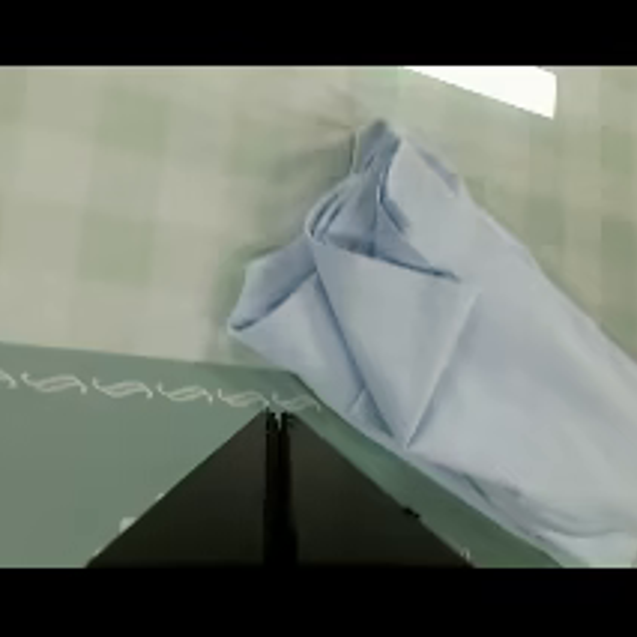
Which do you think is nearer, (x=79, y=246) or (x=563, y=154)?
(x=79, y=246)

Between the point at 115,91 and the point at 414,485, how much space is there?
29.5 cm

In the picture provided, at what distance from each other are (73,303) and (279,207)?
0.137 meters

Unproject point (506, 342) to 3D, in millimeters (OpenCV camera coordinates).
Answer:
(124, 16, 478)

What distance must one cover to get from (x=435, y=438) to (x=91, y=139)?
0.868ft

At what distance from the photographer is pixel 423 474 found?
0.456 meters

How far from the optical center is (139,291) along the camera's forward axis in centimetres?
38.9

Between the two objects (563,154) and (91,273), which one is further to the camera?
(563,154)

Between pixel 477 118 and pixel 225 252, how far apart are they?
0.230m

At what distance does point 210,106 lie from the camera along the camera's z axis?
16.77 inches

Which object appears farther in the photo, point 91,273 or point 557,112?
point 557,112

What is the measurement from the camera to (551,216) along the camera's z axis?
1.790ft

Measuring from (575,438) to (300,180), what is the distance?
250 mm

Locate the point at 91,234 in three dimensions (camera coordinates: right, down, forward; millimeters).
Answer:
(-121, -45, 380)

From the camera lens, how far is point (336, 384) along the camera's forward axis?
0.438 m

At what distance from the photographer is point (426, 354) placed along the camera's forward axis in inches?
17.57

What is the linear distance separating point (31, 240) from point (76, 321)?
0.047 meters

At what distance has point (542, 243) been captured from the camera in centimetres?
53.6

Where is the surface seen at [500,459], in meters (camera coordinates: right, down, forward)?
(0.115, 0.089, 0.457)

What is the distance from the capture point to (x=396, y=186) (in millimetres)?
459

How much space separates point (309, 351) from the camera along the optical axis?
433 millimetres
